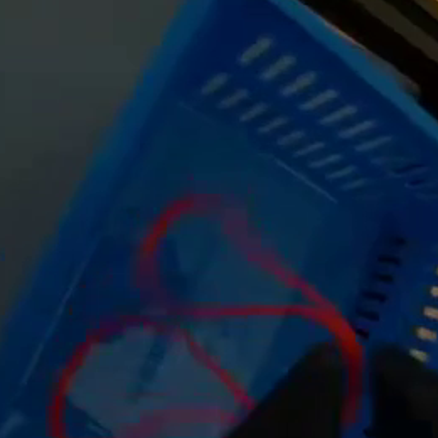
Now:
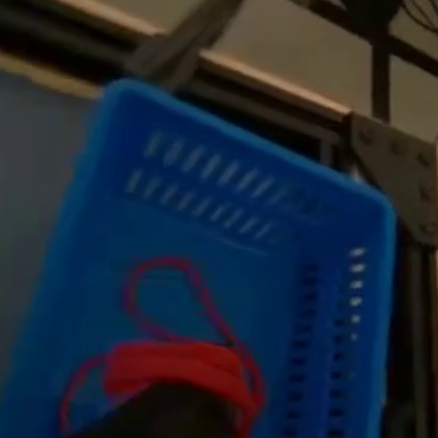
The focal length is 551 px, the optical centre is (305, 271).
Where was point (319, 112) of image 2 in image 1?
out of view
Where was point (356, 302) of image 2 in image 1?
[436, 315]
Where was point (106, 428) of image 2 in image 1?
on the gripper
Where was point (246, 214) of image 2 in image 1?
[342, 162]
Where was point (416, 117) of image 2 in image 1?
out of view
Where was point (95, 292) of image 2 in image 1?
[133, 213]
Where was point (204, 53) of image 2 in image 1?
out of view
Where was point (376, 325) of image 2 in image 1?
out of view
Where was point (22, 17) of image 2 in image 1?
out of view
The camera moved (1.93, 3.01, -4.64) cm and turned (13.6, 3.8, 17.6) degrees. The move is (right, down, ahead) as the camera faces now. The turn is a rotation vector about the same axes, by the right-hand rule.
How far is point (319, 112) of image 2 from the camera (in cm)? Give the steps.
Match in image 1: out of view, so can't triangulate
Depth ≈ 26.7 cm
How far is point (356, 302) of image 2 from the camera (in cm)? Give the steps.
Match in image 1: (436, 315)
Lens distortion: small
With the camera's turn undone = (436, 315) rotated by (-13.6, -3.8, -17.6) degrees = (430, 410)
Shift in y = 410 - 302 = 108 px
Pixels from centre = 410 - 271 = 139 px
Depth = (focal length · move down - pixels from centre · move ahead) / shift = (551 · 3.01 - 139 · (-4.64)) / 108 = (1658.51 - (-644.96)) / 108 = 2303.47 / 108 = 21.3 cm
